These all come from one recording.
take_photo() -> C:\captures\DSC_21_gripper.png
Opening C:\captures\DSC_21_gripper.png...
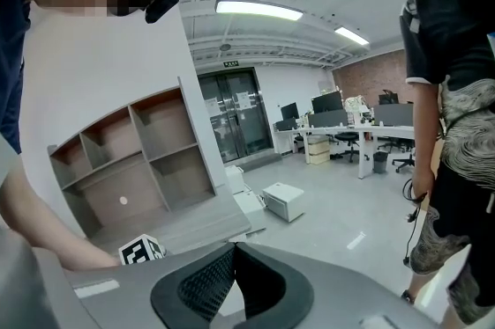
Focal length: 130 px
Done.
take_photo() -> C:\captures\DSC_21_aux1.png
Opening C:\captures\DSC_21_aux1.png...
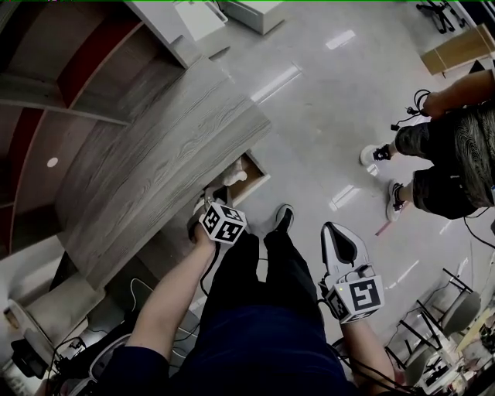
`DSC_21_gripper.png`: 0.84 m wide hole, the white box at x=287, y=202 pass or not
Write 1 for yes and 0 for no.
1
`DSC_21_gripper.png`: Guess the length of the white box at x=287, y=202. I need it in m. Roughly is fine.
Approximately 0.5 m.
